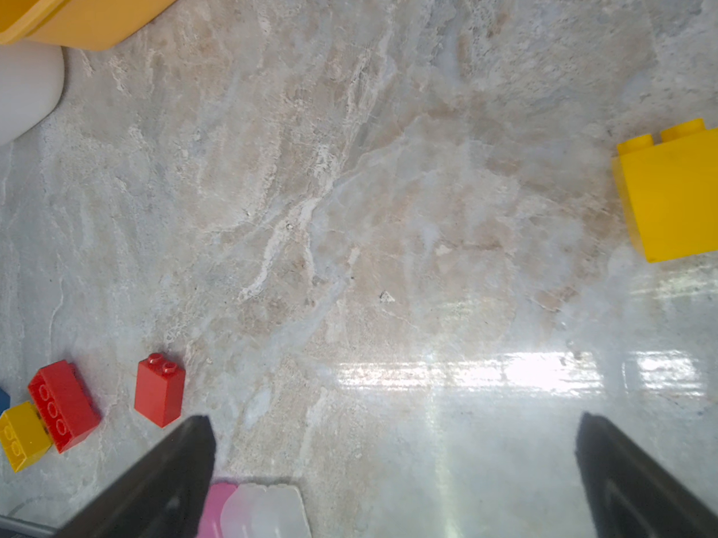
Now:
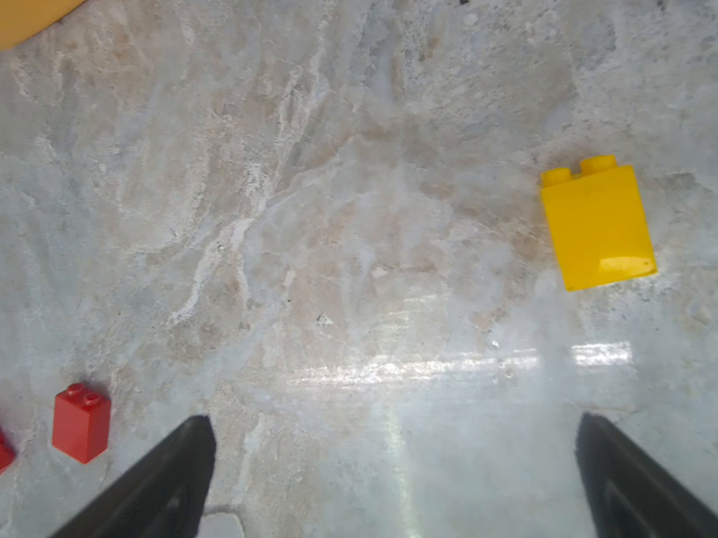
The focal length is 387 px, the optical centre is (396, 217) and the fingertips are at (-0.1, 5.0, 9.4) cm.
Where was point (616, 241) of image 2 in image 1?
[706, 206]
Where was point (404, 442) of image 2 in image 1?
[465, 423]
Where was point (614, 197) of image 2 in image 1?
[704, 161]
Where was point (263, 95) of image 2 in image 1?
[332, 79]
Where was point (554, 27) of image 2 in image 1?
out of view
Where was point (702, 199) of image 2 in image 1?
out of view
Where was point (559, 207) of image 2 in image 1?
[640, 174]
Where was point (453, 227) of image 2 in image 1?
[520, 203]
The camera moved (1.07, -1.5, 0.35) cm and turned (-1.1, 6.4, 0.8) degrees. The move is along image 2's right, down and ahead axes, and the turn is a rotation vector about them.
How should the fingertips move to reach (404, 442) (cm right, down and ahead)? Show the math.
Match in image 1: (465, 423)
Lens distortion: small
Without the rotation = (465, 423) rotated by (1.1, -6.4, -0.8) degrees = (423, 410)
Disparity in y = 410 − 442 = -32 px
Pixels from centre = 410 − 217 = 193 px
Depth = (focal length × move down − pixels from centre × move ahead) / disparity = (387 × (-1.5) − 193 × 0.35) / (-32) = (-580.5 − 67.55) / (-32) = -648.05 / (-32) = 20.3 cm
Right of the camera ≈ 0.5 cm
Down from the camera ≈ 11.2 cm
From the fingertips = (right, down, depth) − fingertips = (0.5, 11.2, 20.3) − (-0.1, 5.0, 9.4) = (0.6, 6.2, 10.9) cm
Is that point where the fingertips would close? no
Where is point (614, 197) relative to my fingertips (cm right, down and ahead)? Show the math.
Match in image 1: (704, 161)
Lens distortion: small
Without the rotation = (704, 161) rotated by (1.1, -6.4, -0.8) degrees = (639, 154)
Disparity in y = 154 − 197 = -43 px
Pixels from centre = 154 − 217 = -63 px
Depth = (focal length × move down − pixels from centre × move ahead) / disparity = (387 × (-1.5) − (-63) × 0.35) / (-43) = (-580.5 − (-22.05)) / (-43) = -558.45 / (-43) = 13.0 cm
Right of the camera = (x − centre x) × depth / focal length = (614 − 396) × 13.0 / 387 = 7.3 cm
Down from the camera = (y − centre y) × depth / focal length = (197 − 217) × 13.0 / 387 = -0.7 cm
From the fingertips = (right, down, depth) − fingertips = (7.3, -0.7, 13.0) − (-0.1, 5.0, 9.4) = (7.4, -5.7, 3.6) cm
Is that point where the fingertips would close? no
